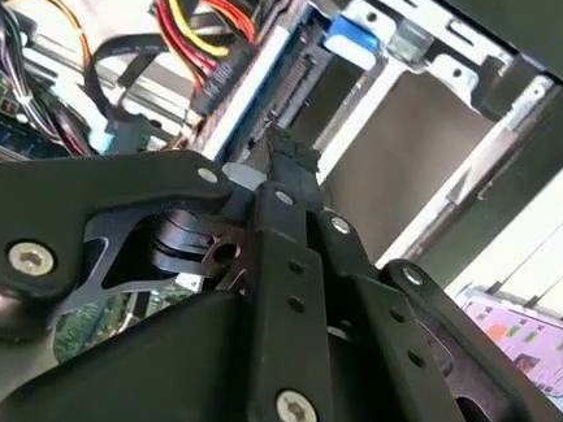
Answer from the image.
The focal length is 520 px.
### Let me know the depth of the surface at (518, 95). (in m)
About 0.170 m

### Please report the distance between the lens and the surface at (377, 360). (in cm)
About 8.5 cm

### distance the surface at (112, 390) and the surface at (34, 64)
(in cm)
About 30.2 cm

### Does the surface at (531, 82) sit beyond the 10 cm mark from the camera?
Yes

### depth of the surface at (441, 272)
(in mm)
About 200 mm

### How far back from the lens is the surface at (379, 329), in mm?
About 89 mm

